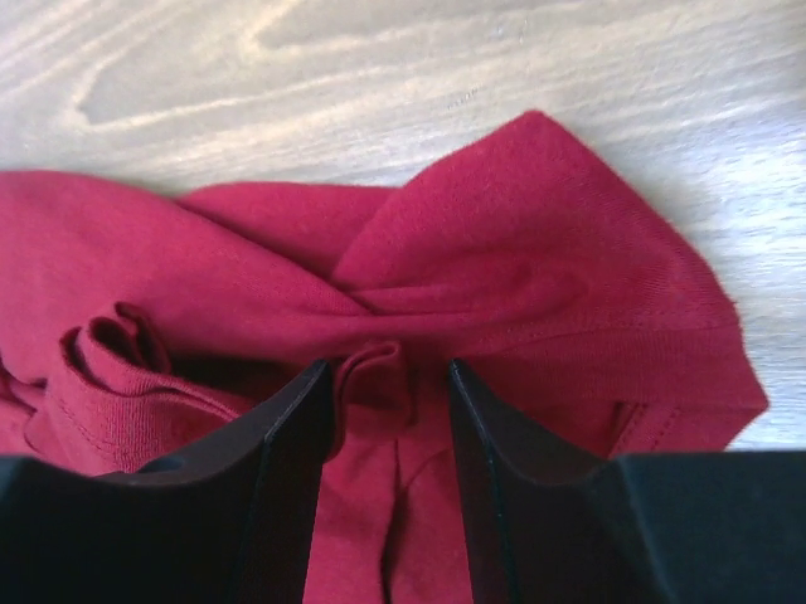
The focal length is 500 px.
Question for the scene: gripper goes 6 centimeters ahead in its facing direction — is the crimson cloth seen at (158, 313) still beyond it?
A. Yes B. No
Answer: B.
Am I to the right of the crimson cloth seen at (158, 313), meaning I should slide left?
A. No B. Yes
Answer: B.
